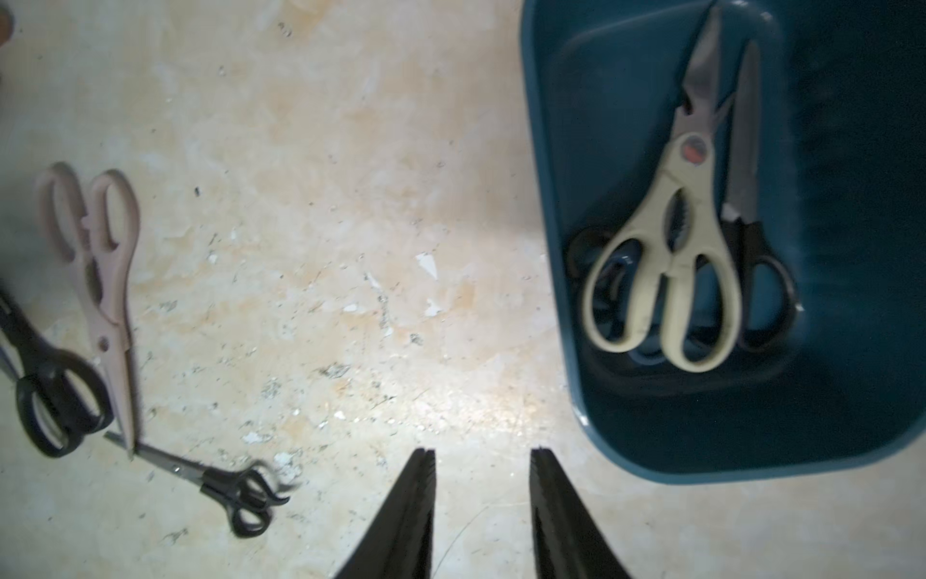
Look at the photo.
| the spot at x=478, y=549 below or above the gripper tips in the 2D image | below |
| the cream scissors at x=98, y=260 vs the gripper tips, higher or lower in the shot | higher |
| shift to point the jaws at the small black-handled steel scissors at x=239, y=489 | left: 18 cm, down: 16 cm |
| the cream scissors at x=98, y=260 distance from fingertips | 33 cm |
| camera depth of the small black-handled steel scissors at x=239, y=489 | 25 cm |
